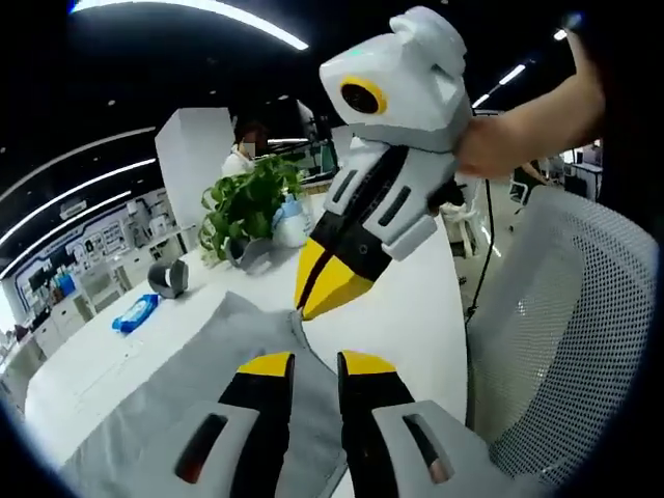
Could you estimate how far pixel x=218, y=222 is from the camera (cm)? 60.4
Distance of the leafy plant at pixel x=244, y=202 relative to the pot at pixel x=252, y=252 (cm)? 15.4
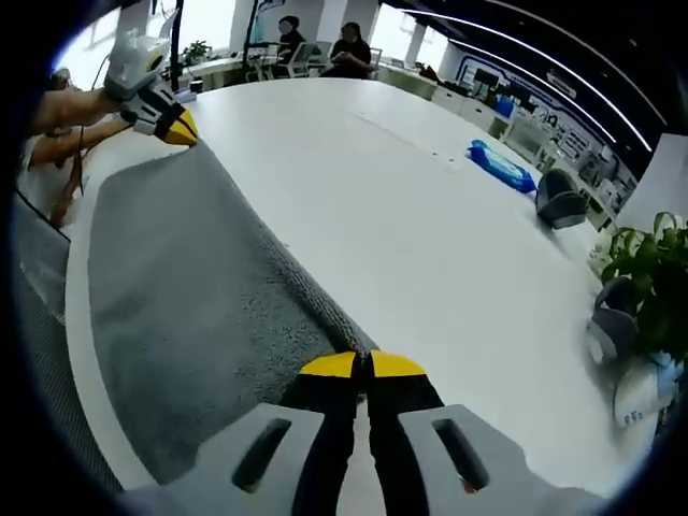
Could you estimate how far the towel at pixel x=184, y=290 is from the camera (cm)? 12.3
Distance of pixel x=461, y=158 relative to the towel at pixel x=184, y=290 (cm)? 49.2
